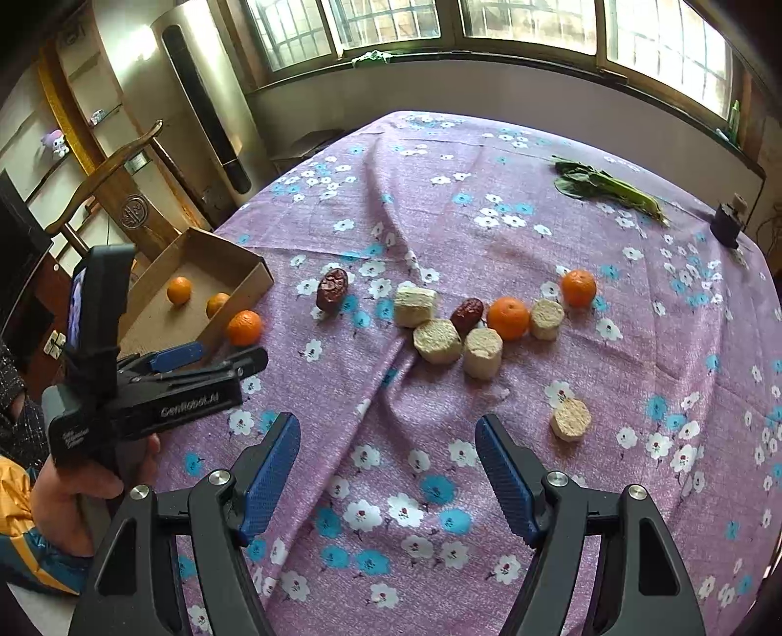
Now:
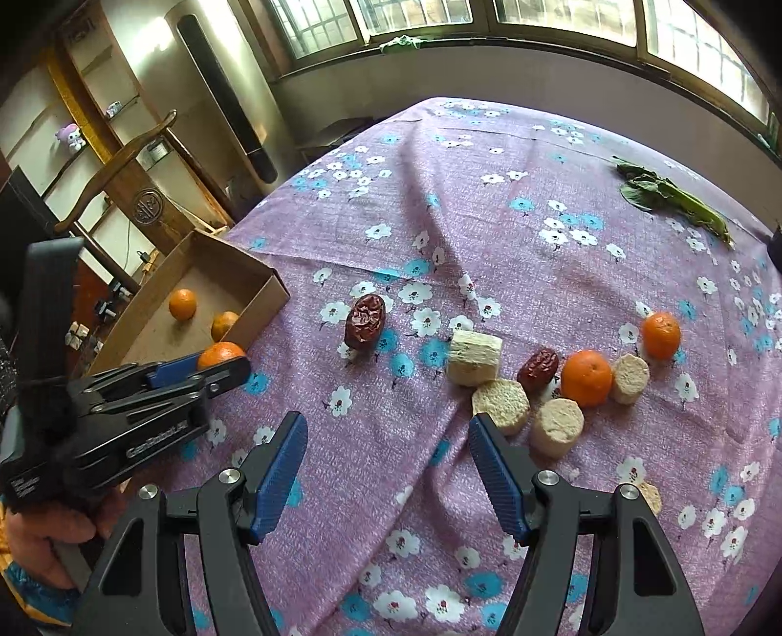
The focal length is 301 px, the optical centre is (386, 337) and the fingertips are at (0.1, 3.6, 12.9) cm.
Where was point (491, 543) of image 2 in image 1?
[437, 447]
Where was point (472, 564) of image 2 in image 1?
[424, 466]
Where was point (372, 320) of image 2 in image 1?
[337, 286]
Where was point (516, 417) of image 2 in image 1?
[448, 343]
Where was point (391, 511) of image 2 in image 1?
[354, 419]
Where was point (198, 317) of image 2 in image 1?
[192, 301]
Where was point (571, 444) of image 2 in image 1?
[495, 364]
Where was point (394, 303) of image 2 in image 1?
[355, 277]
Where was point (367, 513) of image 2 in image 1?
[335, 426]
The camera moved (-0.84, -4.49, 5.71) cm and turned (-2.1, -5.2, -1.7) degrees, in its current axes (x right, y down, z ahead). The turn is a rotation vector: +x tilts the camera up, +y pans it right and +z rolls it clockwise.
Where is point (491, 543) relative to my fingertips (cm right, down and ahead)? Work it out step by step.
Same point in image 1: (437, 447)
Lens distortion: too large to triangulate
Depth by eye ≈ 12.8 cm
Right of the camera ≈ 5.7 cm
Down from the camera ≈ 11.2 cm
From the fingertips = (right, down, depth) - fingertips = (5.7, 11.2, 12.8) - (0.1, 3.6, 12.9) = (5.6, 7.6, -0.1) cm
Between the fingers? no
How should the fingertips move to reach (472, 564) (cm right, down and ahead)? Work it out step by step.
Same point in image 1: (424, 466)
Lens distortion: too large to triangulate
Depth by eye ≈ 12.4 cm
Right of the camera ≈ 4.7 cm
Down from the camera ≈ 12.3 cm
From the fingertips = (right, down, depth) - fingertips = (4.7, 12.3, 12.4) - (0.1, 3.6, 12.9) = (4.6, 8.7, -0.5) cm
Between the fingers? no
